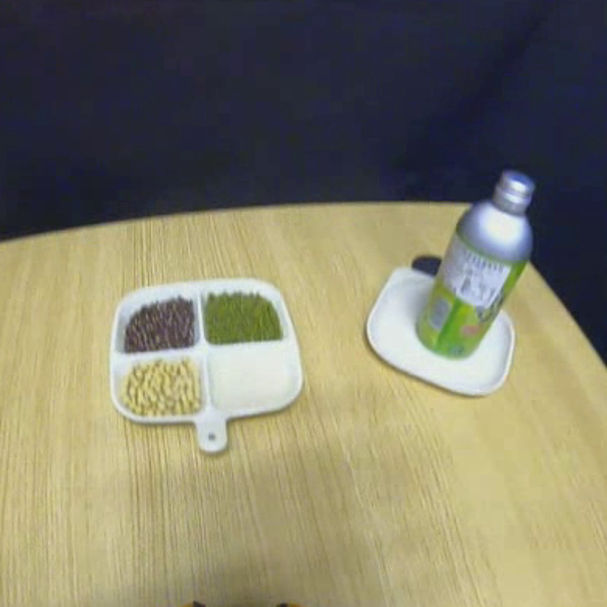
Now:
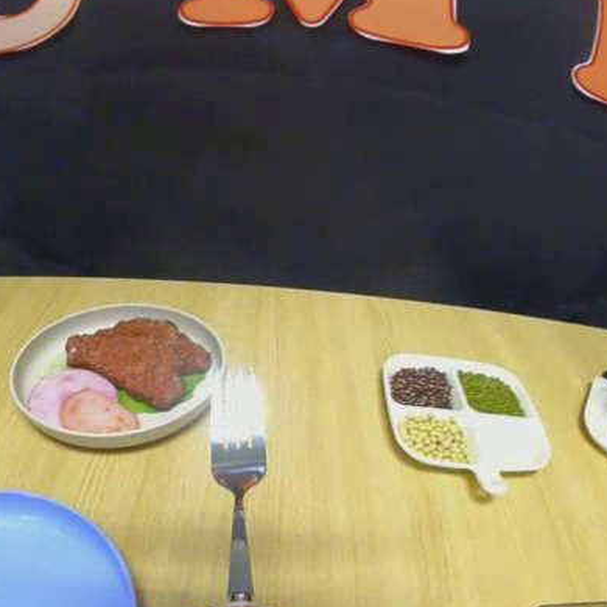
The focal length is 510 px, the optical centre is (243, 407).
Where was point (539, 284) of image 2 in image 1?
[343, 168]
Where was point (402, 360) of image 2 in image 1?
[141, 297]
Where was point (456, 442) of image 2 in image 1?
[183, 389]
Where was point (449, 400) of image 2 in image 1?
[188, 336]
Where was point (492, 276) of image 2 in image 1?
[281, 170]
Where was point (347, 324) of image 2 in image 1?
[100, 264]
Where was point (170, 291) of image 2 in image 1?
out of view
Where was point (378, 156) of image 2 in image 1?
[108, 75]
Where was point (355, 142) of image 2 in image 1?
[78, 67]
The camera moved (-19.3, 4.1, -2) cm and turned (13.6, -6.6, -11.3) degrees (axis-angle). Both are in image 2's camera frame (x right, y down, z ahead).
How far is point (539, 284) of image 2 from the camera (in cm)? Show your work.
Same point in image 1: (343, 168)
Lens distortion: too large to triangulate
Depth ≈ 66.8 cm
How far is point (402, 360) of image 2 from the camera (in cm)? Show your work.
Same point in image 1: (141, 297)
Lens distortion: too large to triangulate
Depth ≈ 52.3 cm
